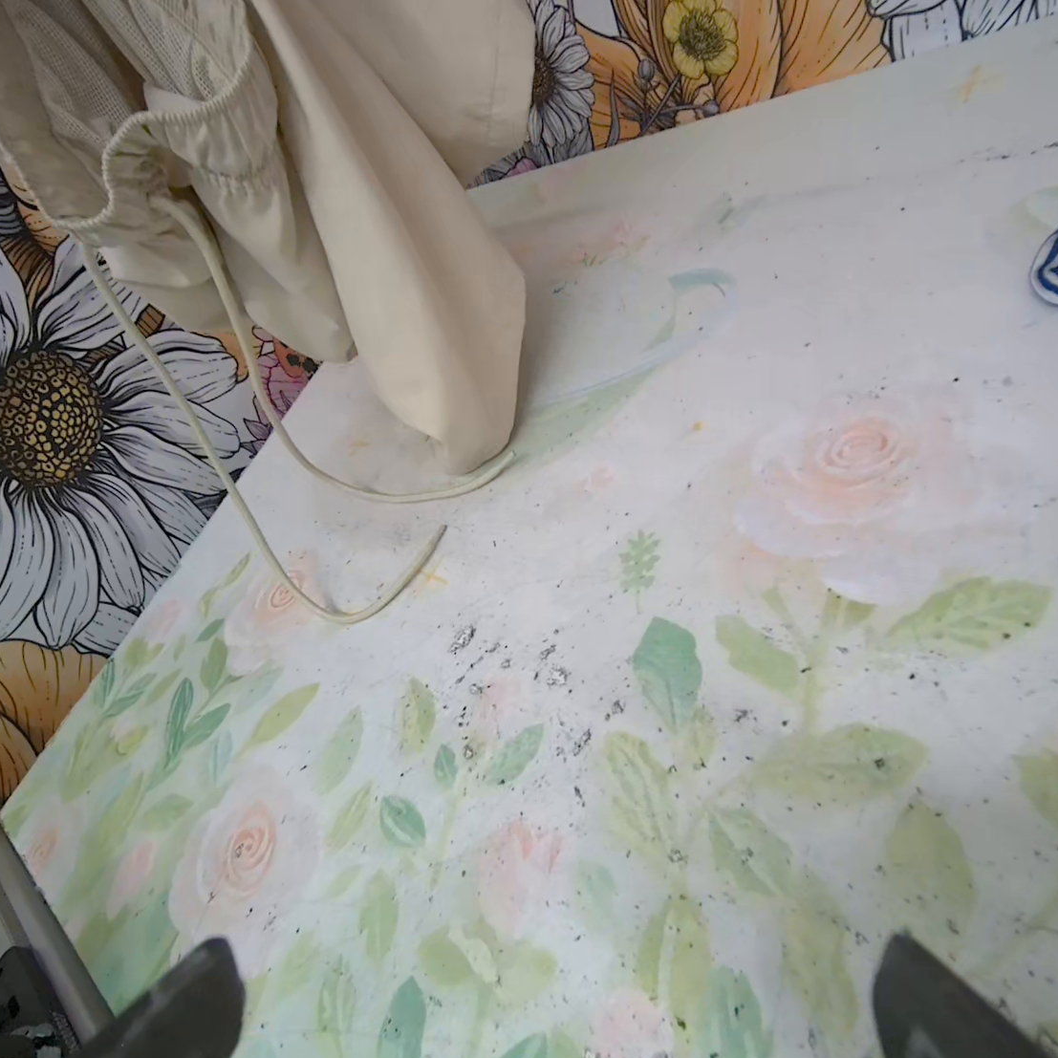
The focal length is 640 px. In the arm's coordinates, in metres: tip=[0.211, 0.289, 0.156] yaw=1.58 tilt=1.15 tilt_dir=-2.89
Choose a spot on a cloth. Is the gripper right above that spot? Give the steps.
Cloth: pixel (314, 117)
Where the gripper would land: (774, 1037)
Offset right in the image ~ -0.099 m
Offset up in the image ~ 0.332 m
Image right, in the arm's axes = (cos(yaw), sin(yaw)) = (cos(1.58), sin(1.58)) = (-0.009, 1.000)
Image up, in the arm's axes = (-sin(yaw), cos(yaw)) = (-1.000, -0.009)
Move = offset right * image right + offset up * image up = -0.099 * (-0.009, 1.000) + 0.332 * (-1.000, -0.009) = (-0.331, -0.102) m
New position = tip + move = (0.211, 0.289) + (-0.331, -0.102) = (-0.120, 0.187) m
Distance to move = sqrt((-0.331)**2 + (-0.102)**2) = 0.346 m
Lined up (within 0.02 m)? 0.346 >= 0.02, so no
